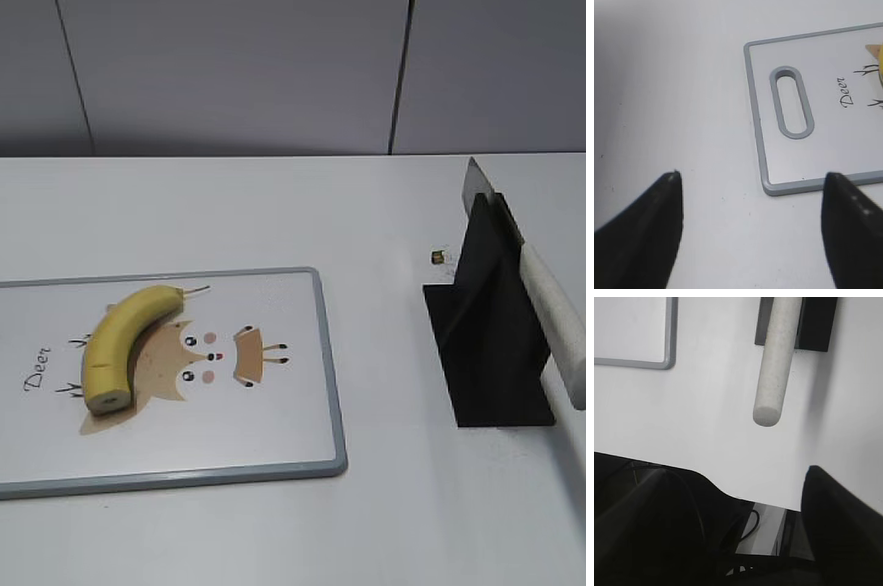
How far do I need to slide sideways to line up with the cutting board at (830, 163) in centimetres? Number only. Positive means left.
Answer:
-8.3
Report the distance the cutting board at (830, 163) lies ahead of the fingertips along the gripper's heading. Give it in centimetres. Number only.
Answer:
21.8
